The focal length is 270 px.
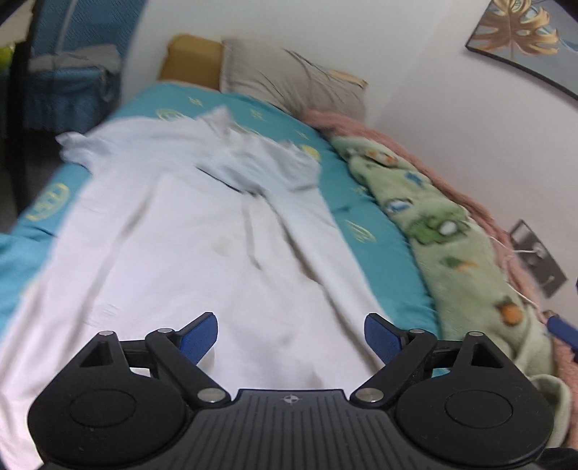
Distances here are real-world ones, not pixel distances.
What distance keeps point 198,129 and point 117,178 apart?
249 mm

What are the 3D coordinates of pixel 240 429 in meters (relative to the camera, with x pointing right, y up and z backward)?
(-0.011, -0.038, -0.048)

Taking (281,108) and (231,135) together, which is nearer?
(231,135)

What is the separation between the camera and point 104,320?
0.173 metres

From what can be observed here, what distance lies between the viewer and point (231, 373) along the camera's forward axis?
0.654 feet

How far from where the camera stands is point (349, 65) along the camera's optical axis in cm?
104.7

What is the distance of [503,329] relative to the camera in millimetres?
328

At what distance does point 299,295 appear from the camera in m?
0.283

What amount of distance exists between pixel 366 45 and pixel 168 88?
0.940m

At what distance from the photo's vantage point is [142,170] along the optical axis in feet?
1.064

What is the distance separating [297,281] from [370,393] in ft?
0.776

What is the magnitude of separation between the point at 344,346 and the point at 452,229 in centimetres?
45.9

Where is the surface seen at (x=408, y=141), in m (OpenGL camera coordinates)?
(0.542, 0.515, -1.105)

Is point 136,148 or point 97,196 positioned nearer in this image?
point 97,196

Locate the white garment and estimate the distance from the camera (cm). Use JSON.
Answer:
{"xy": [188, 235], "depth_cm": 28.8}

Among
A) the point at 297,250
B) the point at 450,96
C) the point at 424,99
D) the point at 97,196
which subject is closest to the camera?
the point at 97,196

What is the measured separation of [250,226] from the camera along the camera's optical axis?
1.137 feet

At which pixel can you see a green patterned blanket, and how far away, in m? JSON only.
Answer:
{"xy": [451, 235], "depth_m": 0.542}

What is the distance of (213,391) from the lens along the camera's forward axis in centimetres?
6.2
